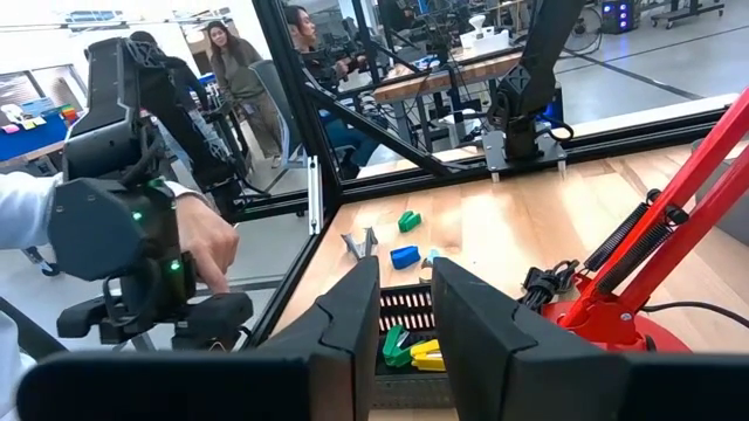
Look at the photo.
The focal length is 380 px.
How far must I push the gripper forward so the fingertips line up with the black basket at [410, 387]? That'd be 5.8 in.
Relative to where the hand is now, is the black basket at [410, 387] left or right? Hmm, right.
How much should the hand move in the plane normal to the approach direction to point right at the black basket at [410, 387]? Go 0.8 in right and 7.6 in down.
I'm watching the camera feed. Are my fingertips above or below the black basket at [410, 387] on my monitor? In the shot, the fingertips are above the black basket at [410, 387].
